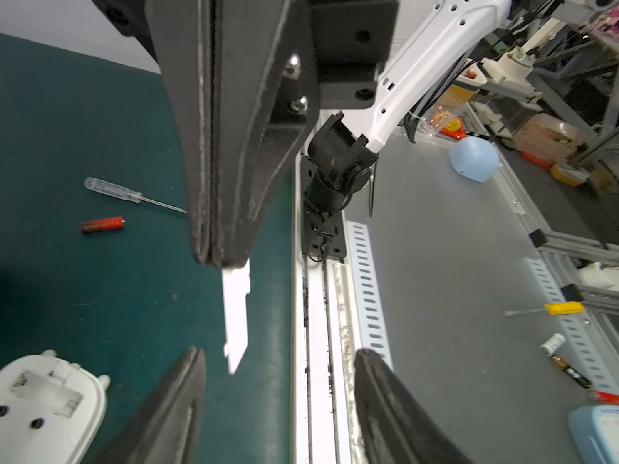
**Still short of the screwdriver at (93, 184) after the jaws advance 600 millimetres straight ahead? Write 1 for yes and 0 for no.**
0

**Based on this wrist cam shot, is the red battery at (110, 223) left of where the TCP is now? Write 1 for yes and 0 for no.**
1

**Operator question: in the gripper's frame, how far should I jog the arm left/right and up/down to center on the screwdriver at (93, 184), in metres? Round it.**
0.26 metres left; 0.06 metres down

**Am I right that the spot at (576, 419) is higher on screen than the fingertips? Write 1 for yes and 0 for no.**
0

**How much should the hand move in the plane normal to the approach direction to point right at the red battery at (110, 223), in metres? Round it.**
0.22 metres left; 0.09 metres down

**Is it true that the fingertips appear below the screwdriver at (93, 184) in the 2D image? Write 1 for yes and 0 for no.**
1

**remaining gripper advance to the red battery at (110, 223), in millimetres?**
248 millimetres

